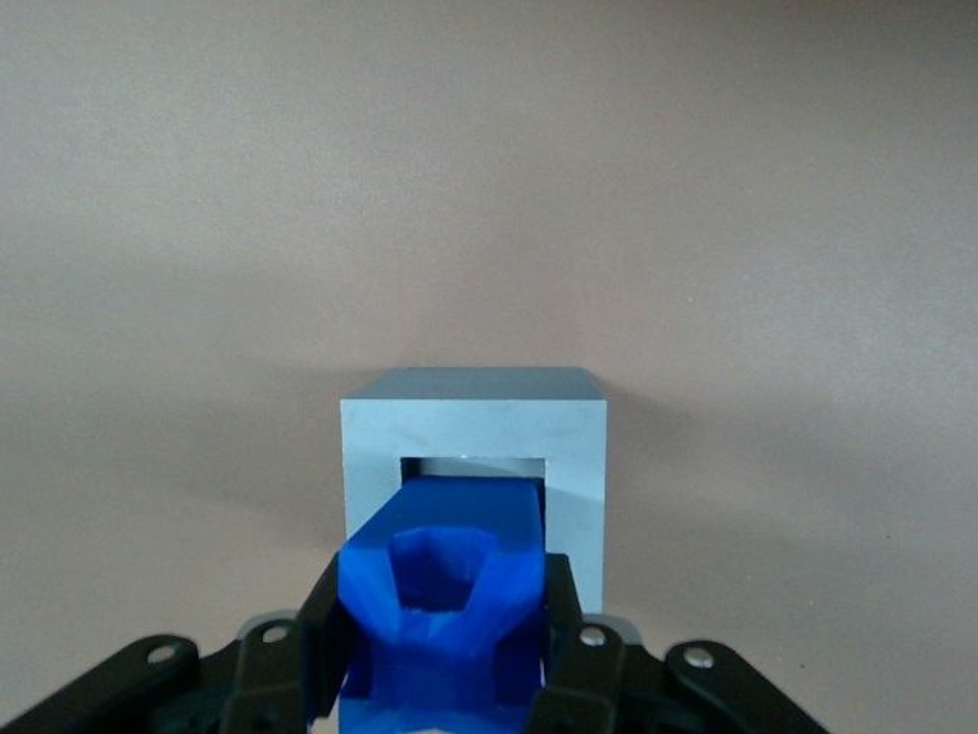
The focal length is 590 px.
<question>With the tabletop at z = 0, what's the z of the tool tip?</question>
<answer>12.4 cm</answer>
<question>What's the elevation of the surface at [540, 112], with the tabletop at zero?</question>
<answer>0.0 cm</answer>
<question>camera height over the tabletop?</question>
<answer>27.0 cm</answer>
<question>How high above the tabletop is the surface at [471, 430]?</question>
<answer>7.7 cm</answer>
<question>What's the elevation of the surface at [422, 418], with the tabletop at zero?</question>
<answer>7.8 cm</answer>
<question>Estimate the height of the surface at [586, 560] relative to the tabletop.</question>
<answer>7.9 cm</answer>
